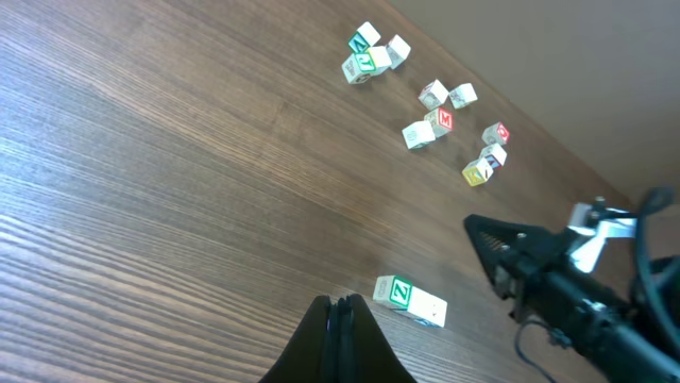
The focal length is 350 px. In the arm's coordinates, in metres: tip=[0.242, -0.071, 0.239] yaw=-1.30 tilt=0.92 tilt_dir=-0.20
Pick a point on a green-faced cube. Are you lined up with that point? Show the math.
Green-faced cube: pixel (364, 38)
Spot straight below the gripper: (190, 310)
Offset right in the picture ≈ 0.169 m
Offset up in the picture ≈ 0.354 m
Picture right, in the arm's axes = (cos(yaw), sin(yaw)) = (cos(-1.30), sin(-1.30)) = (0.267, -0.964)
Picture up, in the arm's axes = (-sin(yaw), cos(yaw)) = (0.964, 0.267)
Move = offset right * picture right + offset up * picture up = 0.169 * (0.267, -0.964) + 0.354 * (0.964, 0.267) = (0.386, -0.068) m
Target = tip + move = (0.242, -0.071) + (0.386, -0.068) = (0.628, -0.139) m
Length of the move = sqrt(0.386^2 + (-0.068)^2) = 0.392 m
Lined up (within 0.02 m)? 0.392 >= 0.02, so no
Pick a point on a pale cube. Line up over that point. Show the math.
Pale cube: pixel (419, 133)
Spot straight below the gripper: (190, 310)
Offset right in the picture ≈ 0.258 m
Offset up in the picture ≈ 0.234 m
Picture right, in the arm's axes = (cos(yaw), sin(yaw)) = (cos(-1.30), sin(-1.30)) = (0.267, -0.964)
Picture up, in the arm's axes = (-sin(yaw), cos(yaw)) = (0.964, 0.267)
Move = offset right * picture right + offset up * picture up = 0.258 * (0.267, -0.964) + 0.234 * (0.964, 0.267) = (0.294, -0.186) m
Target = tip + move = (0.242, -0.071) + (0.294, -0.186) = (0.536, -0.257) m
Length of the move = sqrt(0.294^2 + (-0.186)^2) = 0.348 m
Lined up already (within 0.02 m)? 0.348 >= 0.02, so no
